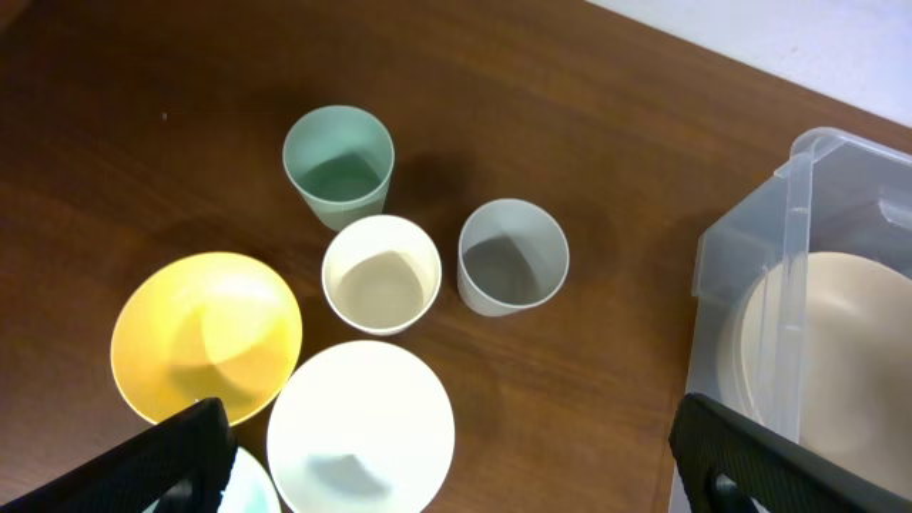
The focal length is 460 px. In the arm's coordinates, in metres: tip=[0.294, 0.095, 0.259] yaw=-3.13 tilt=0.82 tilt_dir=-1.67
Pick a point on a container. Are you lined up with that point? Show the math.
Container: pixel (831, 205)
Going straight down, the gripper lands at: (412, 426)
Error right in the image: about 0.318 m
Error up in the image: about 0.161 m
Image right, in the arm's axes = (cos(yaw), sin(yaw)) = (cos(-3.13), sin(-3.13)) = (-1.000, -0.012)
Image up, in the arm's axes = (-sin(yaw), cos(yaw)) = (0.012, -1.000)
Move = error right * image right + error up * image up = 0.318 * (-1.000, -0.012) + 0.161 * (0.012, -1.000) = (-0.316, -0.165) m
Goal = tip + move = (0.294, 0.095) + (-0.316, -0.165) = (-0.022, -0.070) m
Distance to move = sqrt((-0.316)^2 + (-0.165)^2) = 0.356 m
Lined up (within 0.02 m)? 0.356 >= 0.02, so no
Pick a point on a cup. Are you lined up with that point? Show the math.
Cup: pixel (515, 250)
Going straight down, the gripper lands at: (412, 426)
Error right in the image: about 0.080 m
Error up in the image: about 0.137 m
Image right, in the arm's axes = (cos(yaw), sin(yaw)) = (cos(-3.13), sin(-3.13)) = (-1.000, -0.012)
Image up, in the arm's axes = (-sin(yaw), cos(yaw)) = (0.012, -1.000)
Move = error right * image right + error up * image up = 0.080 * (-1.000, -0.012) + 0.137 * (0.012, -1.000) = (-0.078, -0.138) m
Goal = tip + move = (0.294, 0.095) + (-0.078, -0.138) = (0.216, -0.043) m
Distance to move = sqrt((-0.078)^2 + (-0.138)^2) = 0.159 m
Lined up (within 0.02 m)? 0.159 >= 0.02, so no
